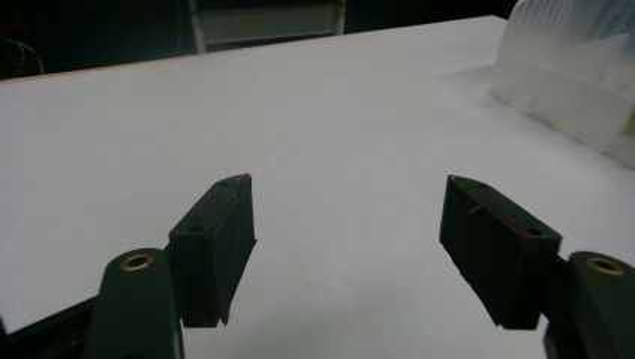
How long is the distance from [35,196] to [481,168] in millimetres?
328

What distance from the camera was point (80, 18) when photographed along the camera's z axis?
4.430 feet

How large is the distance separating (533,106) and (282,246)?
0.292 metres

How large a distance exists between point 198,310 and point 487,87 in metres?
0.400

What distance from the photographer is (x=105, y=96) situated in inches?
12.65

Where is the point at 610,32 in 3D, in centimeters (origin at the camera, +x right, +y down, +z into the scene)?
(32.1, -16.2, 35.5)

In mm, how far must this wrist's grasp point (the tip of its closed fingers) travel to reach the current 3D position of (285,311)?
85

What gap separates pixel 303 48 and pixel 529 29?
264mm

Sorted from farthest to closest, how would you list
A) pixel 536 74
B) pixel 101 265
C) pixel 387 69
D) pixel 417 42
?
pixel 417 42 > pixel 387 69 > pixel 536 74 > pixel 101 265

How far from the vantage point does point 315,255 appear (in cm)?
19.4

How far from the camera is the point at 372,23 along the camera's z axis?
5.485ft

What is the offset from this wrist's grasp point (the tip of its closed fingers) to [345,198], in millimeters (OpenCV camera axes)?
(10, 5, 117)

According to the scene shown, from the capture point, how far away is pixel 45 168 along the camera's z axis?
24.0 cm

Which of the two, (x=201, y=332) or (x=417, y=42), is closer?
(x=201, y=332)

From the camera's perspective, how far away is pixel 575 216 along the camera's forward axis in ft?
0.746

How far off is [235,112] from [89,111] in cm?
13.5

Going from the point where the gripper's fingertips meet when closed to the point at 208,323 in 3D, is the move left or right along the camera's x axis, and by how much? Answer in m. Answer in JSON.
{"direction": "left", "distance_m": 0.035}

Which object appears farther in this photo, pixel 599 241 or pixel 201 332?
pixel 599 241

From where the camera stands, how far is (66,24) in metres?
1.369

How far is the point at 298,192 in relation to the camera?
9.18 inches

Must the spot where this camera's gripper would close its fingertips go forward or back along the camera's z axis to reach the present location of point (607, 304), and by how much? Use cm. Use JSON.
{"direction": "back", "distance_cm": 6.1}

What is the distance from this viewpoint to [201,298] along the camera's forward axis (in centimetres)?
7.2

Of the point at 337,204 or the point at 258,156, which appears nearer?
the point at 337,204

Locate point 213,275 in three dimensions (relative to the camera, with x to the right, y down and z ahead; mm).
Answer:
(-23, 21, 71)

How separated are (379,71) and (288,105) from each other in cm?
13.9

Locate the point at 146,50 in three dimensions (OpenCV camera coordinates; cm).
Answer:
(-78.9, -59.8, 148.4)

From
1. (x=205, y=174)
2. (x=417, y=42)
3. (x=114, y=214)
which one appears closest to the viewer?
(x=114, y=214)
